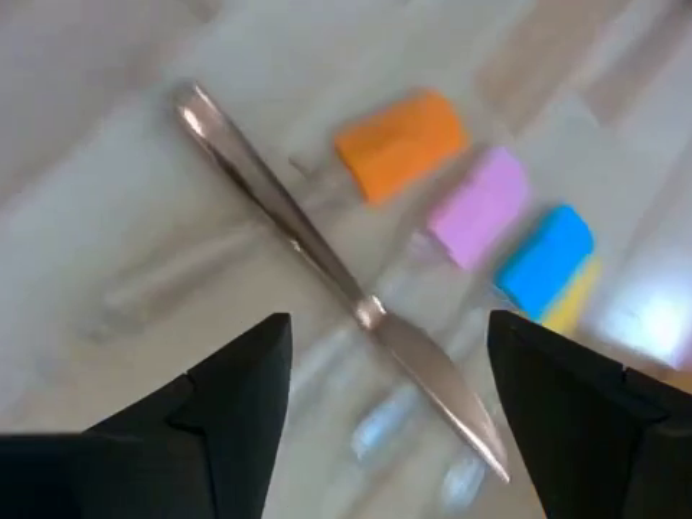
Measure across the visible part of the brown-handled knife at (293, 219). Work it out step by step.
Actual size ≈ 22.7 cm
Edges: (177, 92), (505, 452)
Apparent size = √((505 − 177)² + (452 − 92)²) = 487 px
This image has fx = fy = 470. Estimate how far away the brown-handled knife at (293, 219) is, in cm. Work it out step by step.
Depth = focal length × actual size / apparent size = 470 × 22.7 / 487 = 21.9 cm
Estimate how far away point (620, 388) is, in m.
0.070
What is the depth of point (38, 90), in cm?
15.8
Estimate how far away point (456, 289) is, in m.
0.226
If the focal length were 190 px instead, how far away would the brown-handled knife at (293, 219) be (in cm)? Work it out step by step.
Depth = focal length × actual size / apparent size = 190 × 22.7 / 487 = 8.9 cm
